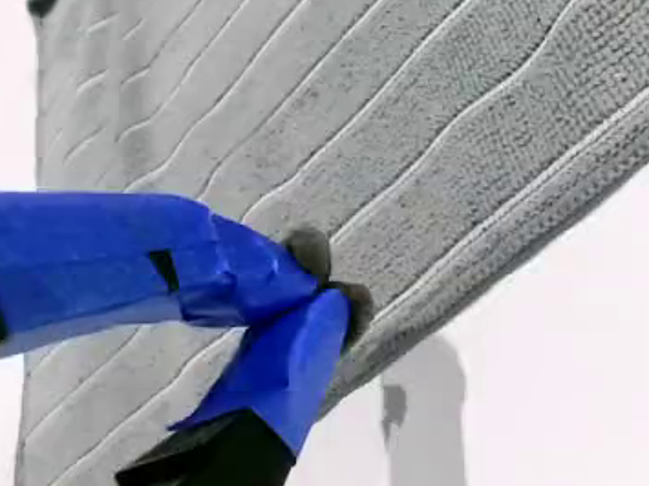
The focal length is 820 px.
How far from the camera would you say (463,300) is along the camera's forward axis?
152mm

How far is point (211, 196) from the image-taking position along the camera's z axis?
0.773 ft

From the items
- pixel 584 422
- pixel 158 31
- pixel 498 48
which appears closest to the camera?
pixel 584 422

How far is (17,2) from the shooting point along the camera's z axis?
499mm

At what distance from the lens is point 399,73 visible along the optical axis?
7.28 inches

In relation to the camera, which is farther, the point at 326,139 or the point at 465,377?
the point at 326,139

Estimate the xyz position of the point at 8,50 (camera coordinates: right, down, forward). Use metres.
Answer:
(-0.176, -0.108, 0.481)

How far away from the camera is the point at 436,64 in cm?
17.5

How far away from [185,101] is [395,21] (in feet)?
0.319

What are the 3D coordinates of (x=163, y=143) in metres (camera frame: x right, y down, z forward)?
(-0.051, -0.032, 0.271)

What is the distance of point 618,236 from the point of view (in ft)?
0.426

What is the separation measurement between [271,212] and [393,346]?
60mm

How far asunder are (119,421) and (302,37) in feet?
0.371

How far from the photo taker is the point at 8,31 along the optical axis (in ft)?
1.622

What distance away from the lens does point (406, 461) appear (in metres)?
0.153

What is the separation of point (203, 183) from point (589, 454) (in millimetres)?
148

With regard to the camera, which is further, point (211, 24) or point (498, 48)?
point (211, 24)

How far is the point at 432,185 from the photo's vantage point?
0.166 metres

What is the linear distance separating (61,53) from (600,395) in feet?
1.065

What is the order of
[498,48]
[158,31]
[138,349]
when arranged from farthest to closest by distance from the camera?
[158,31]
[138,349]
[498,48]

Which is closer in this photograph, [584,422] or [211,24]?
[584,422]

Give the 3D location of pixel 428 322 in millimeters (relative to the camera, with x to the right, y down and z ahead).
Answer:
(20, 15, 158)
